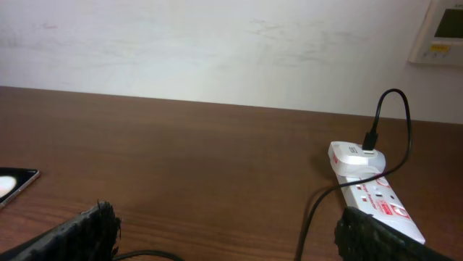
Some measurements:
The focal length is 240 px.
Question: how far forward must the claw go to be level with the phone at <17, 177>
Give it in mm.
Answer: 213 millimeters

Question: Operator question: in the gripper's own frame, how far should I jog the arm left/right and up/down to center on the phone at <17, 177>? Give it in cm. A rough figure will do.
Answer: 32 centimeters to the left; 14 centimeters down

